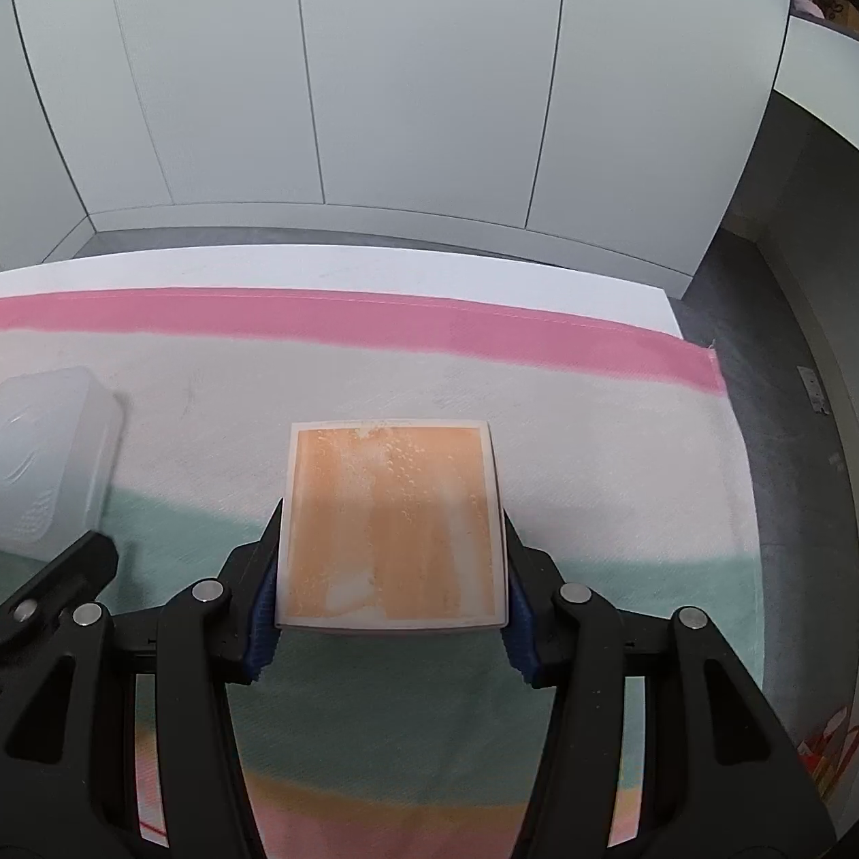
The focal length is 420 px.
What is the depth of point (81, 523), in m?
0.114
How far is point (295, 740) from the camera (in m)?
0.093
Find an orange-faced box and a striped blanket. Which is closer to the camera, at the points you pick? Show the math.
Orange-faced box: at (392, 526), depth: about 8.8 cm
Striped blanket: at (589, 451), depth: about 14.4 cm
Compare the depths: 8.8 < 14.4
Closer to the camera: orange-faced box
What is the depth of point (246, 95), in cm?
68.9
